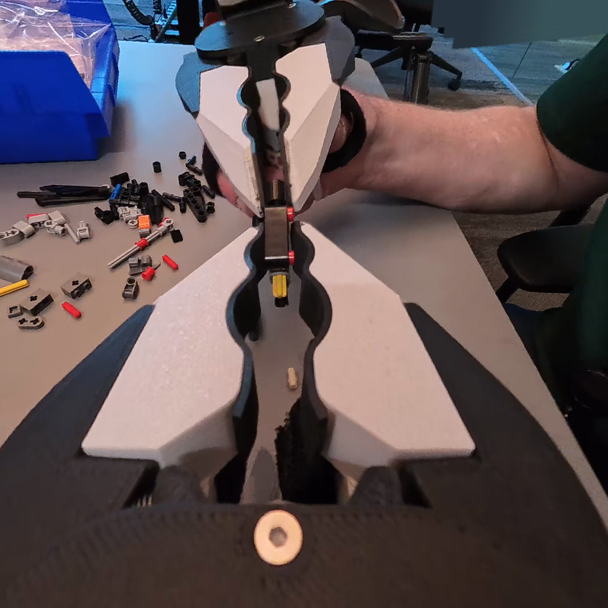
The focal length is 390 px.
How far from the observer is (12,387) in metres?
0.220

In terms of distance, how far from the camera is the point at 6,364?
22.7 cm

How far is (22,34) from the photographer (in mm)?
360

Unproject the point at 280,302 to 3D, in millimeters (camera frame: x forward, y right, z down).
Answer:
(136, -9, -2)

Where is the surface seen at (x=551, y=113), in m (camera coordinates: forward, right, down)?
(0.329, 0.209, -0.164)

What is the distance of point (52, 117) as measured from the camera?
0.987 ft

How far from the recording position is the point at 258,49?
0.613ft

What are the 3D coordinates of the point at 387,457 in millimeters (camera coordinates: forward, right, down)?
(66, 13, 24)

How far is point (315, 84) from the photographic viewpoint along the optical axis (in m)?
0.157

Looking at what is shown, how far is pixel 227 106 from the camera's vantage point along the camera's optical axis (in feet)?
0.521

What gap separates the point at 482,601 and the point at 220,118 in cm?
16.4

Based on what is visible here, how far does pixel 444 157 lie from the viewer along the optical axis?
1.052 feet

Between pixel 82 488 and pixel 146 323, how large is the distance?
0.037 meters

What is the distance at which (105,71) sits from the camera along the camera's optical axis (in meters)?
0.356
